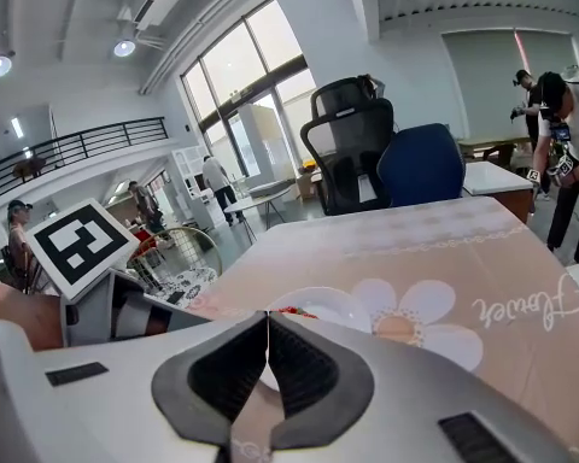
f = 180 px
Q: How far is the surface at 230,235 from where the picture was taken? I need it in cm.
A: 296.9 cm.
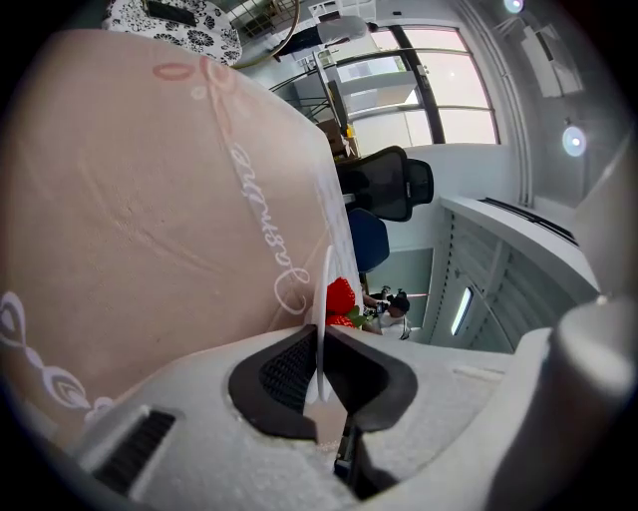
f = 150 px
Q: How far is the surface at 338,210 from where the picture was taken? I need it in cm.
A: 35.3 cm.
